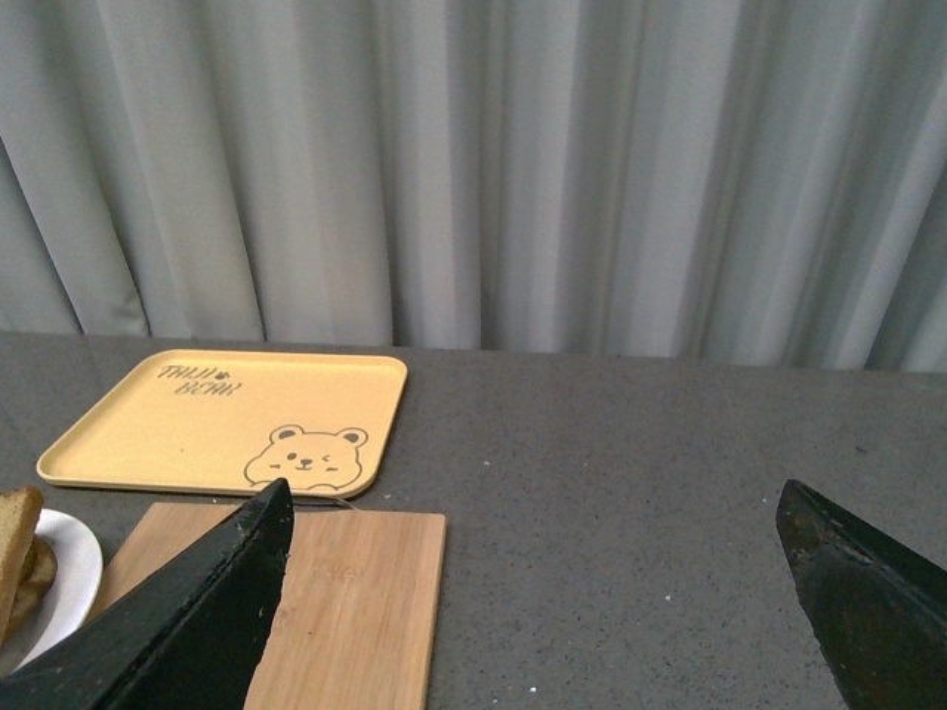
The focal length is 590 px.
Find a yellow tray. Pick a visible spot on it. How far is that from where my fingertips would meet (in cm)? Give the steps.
Where the fingertips would meet: pixel (520, 494), depth ≈ 10.0 cm
Yellow tray: pixel (199, 420), depth ≈ 60.2 cm
Ahead = object depth − fingertip depth = 60.2 − 10.0 = 50.2 cm
Right of the fingertips ≈ -29.0 cm
Down from the fingertips ≈ 3.8 cm
Distance = √(ahead² + right² + down²) = √(50.2² + (-29.0)² + 3.8²) = 58.1 cm
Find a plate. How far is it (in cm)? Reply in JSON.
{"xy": [64, 607], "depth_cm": 39.3}
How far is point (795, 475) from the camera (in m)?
0.531
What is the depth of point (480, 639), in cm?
39.0
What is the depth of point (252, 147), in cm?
63.7
